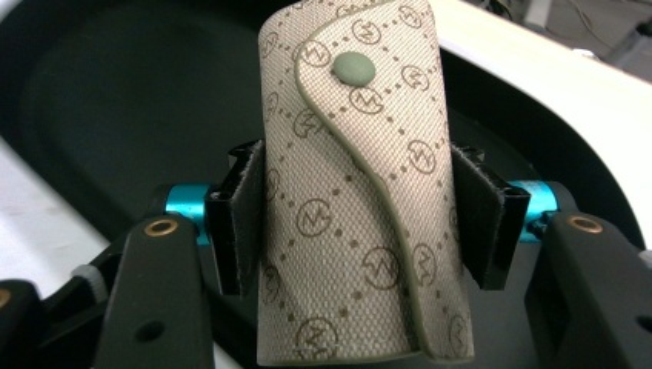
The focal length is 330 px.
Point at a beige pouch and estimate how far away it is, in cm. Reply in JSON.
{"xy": [365, 300], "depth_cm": 7.4}
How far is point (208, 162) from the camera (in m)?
0.152
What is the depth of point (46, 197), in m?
0.141
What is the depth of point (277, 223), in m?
0.086
